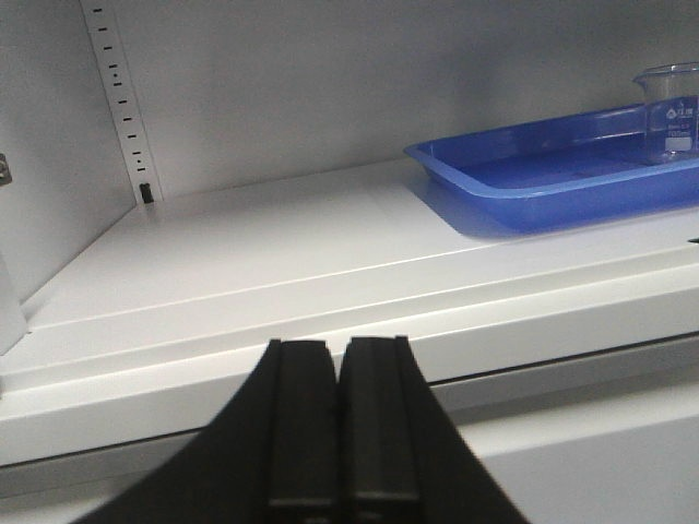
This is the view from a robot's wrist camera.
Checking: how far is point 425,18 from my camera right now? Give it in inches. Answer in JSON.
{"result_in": 25.1}
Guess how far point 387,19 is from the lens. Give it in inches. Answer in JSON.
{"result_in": 24.9}
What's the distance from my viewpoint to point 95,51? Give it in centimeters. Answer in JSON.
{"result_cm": 60.2}
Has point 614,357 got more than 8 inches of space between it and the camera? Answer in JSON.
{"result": true}
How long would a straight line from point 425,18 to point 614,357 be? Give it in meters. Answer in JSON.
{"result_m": 0.491}
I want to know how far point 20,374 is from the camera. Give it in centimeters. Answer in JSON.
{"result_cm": 26.2}
